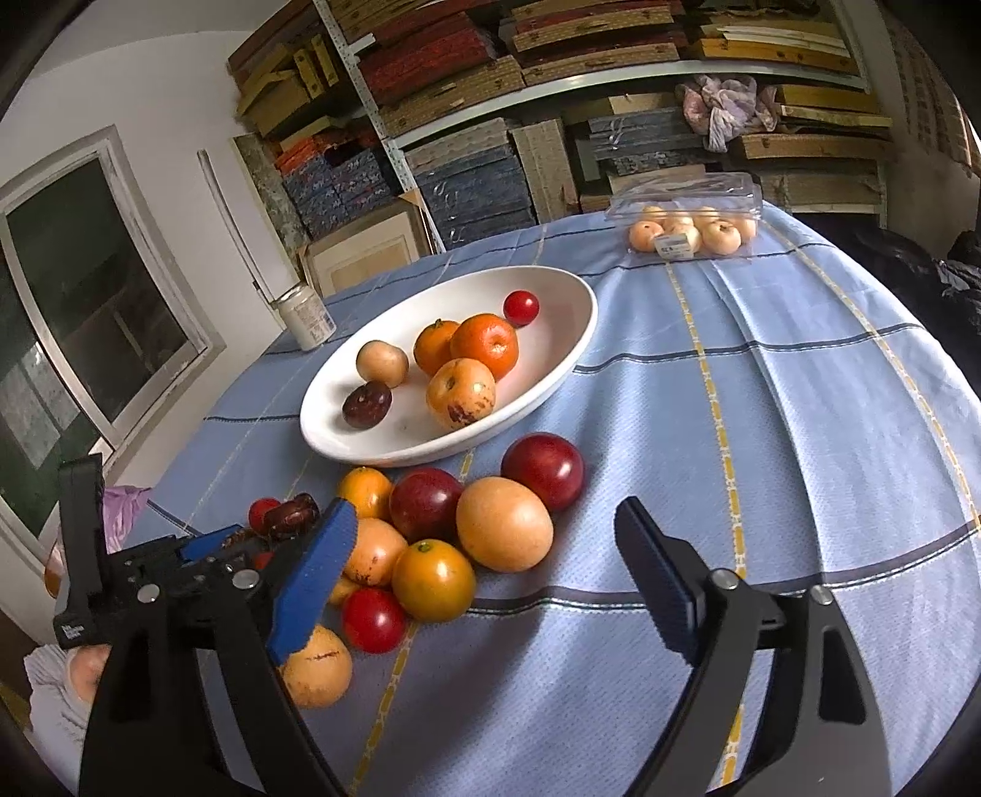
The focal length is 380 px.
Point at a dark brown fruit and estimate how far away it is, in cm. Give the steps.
Position in the image: (366, 408)
Edge pixels: (348, 424), (386, 386)
Size in pixels = √((386 - 348)² + (424 - 386)²) = 54 px
True size ≈ 4.2 cm
Depth = focal length × true size / size in pixels = 380 × 4.2 / 54 = 29.6 cm
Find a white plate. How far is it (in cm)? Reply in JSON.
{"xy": [553, 341], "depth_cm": 28.7}
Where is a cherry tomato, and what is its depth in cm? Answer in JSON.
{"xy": [373, 618], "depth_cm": 14.5}
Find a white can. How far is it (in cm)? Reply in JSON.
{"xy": [305, 314], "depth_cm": 48.4}
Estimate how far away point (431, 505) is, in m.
0.177
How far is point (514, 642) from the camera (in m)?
0.135
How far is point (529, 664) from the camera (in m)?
0.125
